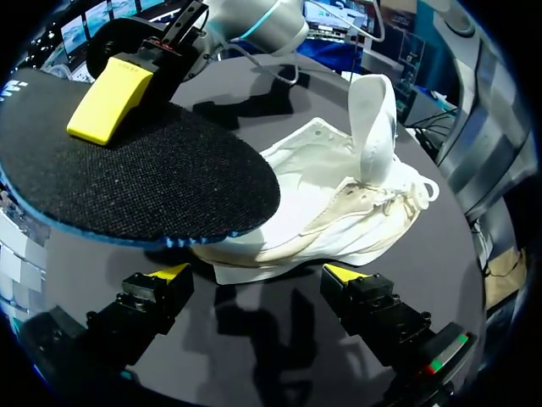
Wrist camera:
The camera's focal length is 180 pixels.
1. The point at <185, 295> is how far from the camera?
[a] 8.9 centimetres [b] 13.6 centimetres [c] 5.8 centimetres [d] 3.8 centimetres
[a] 8.9 centimetres
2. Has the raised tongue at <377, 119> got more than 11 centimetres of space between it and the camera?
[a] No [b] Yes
[a] No
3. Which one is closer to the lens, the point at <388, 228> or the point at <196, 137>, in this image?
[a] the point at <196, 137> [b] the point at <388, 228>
[a] the point at <196, 137>
